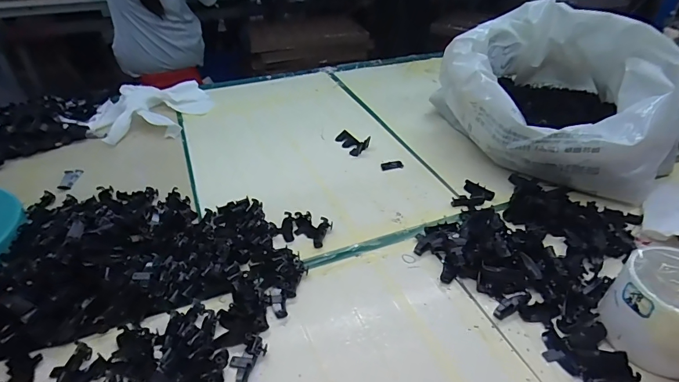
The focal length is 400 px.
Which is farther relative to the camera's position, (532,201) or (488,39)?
(488,39)

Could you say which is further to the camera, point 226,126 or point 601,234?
point 226,126

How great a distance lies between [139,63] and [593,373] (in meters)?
2.131

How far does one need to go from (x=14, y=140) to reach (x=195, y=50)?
147.9 cm

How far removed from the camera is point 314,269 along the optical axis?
0.432 metres

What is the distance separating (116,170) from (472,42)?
1.824 feet

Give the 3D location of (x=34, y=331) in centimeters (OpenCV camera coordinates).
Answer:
(-27.0, 12.4, 35.3)

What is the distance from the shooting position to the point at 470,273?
418mm

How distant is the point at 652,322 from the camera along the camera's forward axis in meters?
0.322

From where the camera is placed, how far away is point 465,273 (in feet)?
1.372

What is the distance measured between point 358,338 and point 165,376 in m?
0.165

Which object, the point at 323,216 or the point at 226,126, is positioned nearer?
the point at 323,216

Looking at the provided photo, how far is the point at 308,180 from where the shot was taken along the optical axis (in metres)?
0.568

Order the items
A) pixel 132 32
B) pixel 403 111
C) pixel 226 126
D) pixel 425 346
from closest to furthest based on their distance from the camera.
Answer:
pixel 425 346, pixel 226 126, pixel 403 111, pixel 132 32

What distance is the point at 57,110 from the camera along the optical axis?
739 millimetres

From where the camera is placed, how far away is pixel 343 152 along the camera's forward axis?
63.1cm

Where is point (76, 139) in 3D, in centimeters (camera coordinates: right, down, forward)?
(-43.3, -8.5, 65.7)

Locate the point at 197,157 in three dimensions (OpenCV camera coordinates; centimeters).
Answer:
(-21.7, -5.1, 60.9)

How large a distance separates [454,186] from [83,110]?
2.222 feet

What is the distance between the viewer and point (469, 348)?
361 millimetres

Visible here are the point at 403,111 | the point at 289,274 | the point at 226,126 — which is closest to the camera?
the point at 289,274

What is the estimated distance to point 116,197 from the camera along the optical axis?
20.65 inches

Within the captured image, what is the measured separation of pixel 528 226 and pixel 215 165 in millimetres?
433
